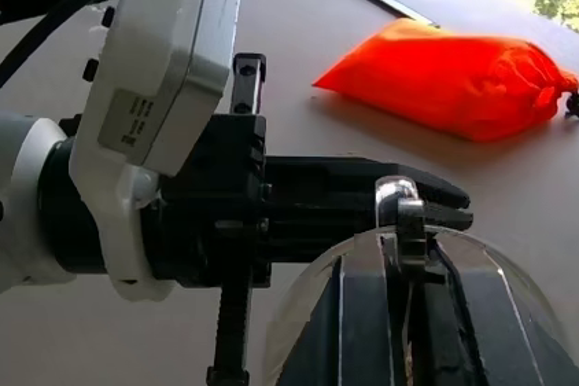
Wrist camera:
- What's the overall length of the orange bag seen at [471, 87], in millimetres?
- 188 millimetres
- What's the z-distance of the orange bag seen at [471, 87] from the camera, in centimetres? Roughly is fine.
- 43 centimetres
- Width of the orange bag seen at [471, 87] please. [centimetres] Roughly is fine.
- 8 centimetres
